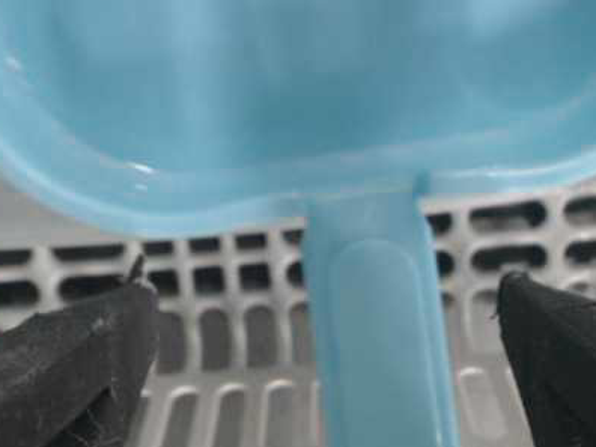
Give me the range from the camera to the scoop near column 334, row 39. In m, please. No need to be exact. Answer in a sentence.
From the viewpoint of this photo, the scoop near column 334, row 39 is 0.20 metres away.
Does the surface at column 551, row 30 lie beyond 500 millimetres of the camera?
No
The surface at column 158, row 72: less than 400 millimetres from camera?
Yes
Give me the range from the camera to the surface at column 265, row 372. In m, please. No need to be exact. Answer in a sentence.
Seen from the camera, the surface at column 265, row 372 lies at a depth of 0.28 metres.
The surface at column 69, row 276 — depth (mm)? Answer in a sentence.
From the lens, the surface at column 69, row 276 is about 264 millimetres away.
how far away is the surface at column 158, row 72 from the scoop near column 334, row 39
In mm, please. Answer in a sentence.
The distance of the scoop near column 334, row 39 from the surface at column 158, row 72 is about 38 millimetres.
